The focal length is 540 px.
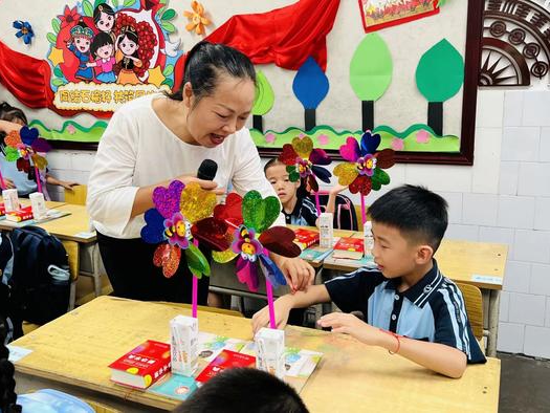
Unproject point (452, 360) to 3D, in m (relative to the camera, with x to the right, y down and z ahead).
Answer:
(0.44, 0.38, 1.33)

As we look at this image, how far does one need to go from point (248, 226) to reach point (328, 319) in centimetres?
31

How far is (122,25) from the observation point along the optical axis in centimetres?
415

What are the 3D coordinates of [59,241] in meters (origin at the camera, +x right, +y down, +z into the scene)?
(-1.06, 0.17, 2.67)

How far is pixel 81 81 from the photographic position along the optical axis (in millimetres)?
4420

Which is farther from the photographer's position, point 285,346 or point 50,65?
point 50,65

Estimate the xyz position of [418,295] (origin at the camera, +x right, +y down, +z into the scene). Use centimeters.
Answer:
(42, 26, 156)

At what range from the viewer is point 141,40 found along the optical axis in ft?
13.4

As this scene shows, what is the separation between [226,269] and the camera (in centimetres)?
270

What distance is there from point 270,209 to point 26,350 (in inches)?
33.3

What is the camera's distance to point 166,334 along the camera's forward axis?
1641 mm

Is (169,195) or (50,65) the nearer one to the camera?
(169,195)

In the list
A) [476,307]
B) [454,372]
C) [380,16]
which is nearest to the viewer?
[454,372]

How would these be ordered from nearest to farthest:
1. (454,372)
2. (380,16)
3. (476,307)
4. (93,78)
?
(454,372), (476,307), (380,16), (93,78)

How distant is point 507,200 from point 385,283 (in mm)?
1830

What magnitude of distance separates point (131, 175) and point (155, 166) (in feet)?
0.27

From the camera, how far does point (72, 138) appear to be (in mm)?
4589

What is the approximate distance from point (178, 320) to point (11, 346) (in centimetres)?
58

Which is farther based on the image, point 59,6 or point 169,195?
point 59,6

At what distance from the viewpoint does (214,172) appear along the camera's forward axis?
1.53 m

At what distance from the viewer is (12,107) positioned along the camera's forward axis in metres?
4.69

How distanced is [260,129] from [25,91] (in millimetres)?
2269

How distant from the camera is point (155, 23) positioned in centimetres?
401
